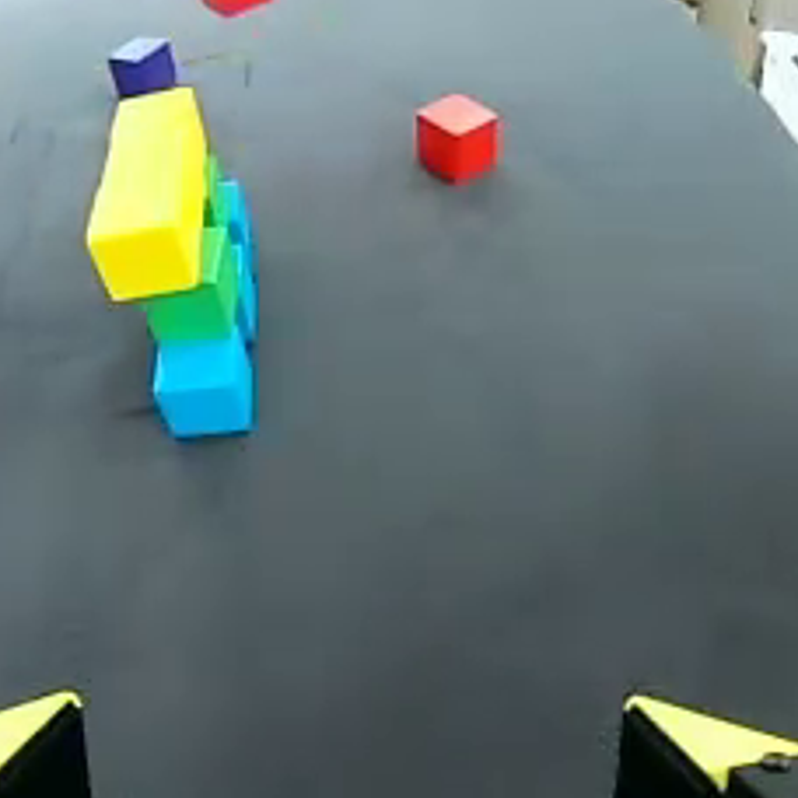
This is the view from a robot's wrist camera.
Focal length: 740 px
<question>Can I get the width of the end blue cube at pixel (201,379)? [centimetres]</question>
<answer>3.5</answer>
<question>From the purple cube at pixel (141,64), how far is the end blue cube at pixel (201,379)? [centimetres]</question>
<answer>27.7</answer>
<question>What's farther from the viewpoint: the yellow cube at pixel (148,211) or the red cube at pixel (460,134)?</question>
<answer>red cube</answer>
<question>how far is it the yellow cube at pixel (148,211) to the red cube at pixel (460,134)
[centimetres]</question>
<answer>17.7</answer>
